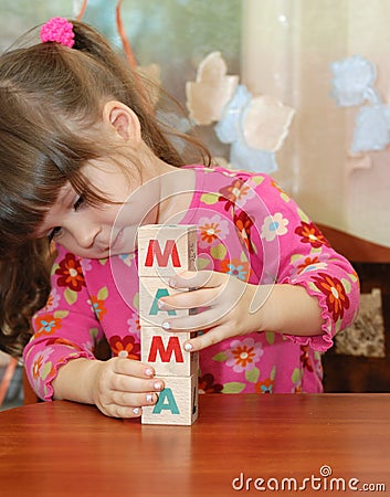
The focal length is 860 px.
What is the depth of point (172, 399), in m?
0.758
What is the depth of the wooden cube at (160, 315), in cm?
75.7
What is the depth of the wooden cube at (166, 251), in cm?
74.4
